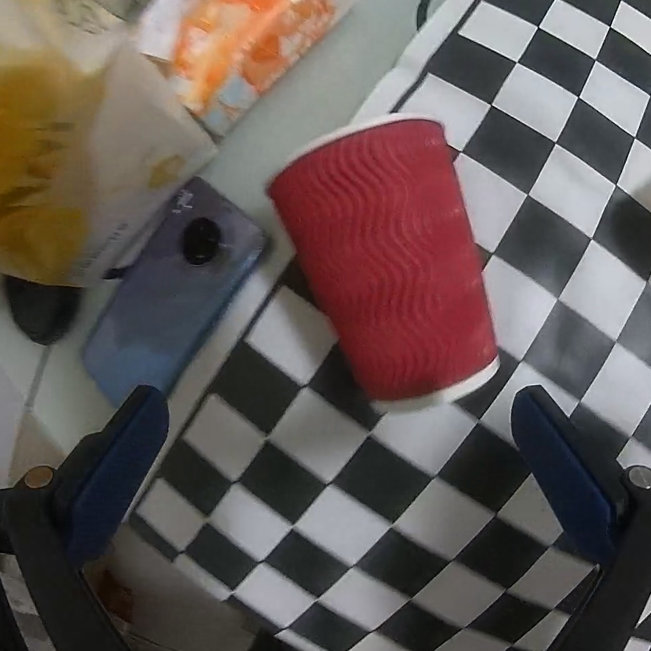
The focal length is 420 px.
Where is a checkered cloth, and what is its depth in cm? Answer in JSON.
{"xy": [572, 90], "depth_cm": 21.8}
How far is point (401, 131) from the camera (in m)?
0.16
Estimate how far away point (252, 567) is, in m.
0.21
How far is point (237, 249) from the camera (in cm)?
23.9
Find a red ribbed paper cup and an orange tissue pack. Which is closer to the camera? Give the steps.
Red ribbed paper cup: at (386, 260), depth ≈ 16.0 cm
Orange tissue pack: at (260, 29), depth ≈ 21.0 cm
Depths: 16.0 < 21.0
Answer: red ribbed paper cup
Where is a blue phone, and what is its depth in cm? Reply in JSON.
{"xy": [172, 287], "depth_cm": 24.4}
